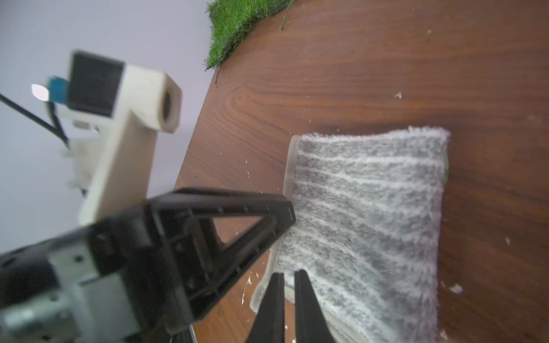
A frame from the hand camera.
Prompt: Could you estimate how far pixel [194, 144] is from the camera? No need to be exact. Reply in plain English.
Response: That's 443 mm.

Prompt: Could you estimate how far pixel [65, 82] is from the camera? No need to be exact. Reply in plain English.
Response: That's 104 mm.

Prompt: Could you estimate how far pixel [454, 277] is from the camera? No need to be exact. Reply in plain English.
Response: That's 107 mm.

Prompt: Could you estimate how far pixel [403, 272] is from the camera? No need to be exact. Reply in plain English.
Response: That's 95 mm.

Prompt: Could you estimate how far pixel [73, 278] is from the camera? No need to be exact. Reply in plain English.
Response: That's 80 mm.

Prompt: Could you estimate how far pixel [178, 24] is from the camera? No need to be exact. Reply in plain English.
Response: That's 450 mm.

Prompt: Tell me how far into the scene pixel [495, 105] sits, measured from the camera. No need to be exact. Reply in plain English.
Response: Close to 107 mm.

